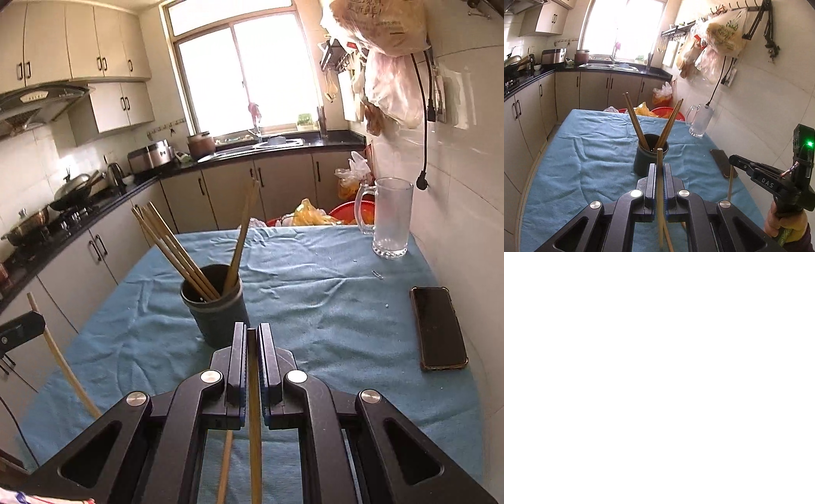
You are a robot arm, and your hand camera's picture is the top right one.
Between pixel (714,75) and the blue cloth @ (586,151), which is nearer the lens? The blue cloth @ (586,151), it seems.
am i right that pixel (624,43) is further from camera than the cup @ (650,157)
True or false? True.
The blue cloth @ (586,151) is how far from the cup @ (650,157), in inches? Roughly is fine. About 9 in apart.
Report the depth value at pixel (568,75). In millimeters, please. Somewhere near 1182 mm.
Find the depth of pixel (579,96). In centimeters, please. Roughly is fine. It's about 136 cm away.
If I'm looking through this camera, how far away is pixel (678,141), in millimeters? Depth: 564 mm.
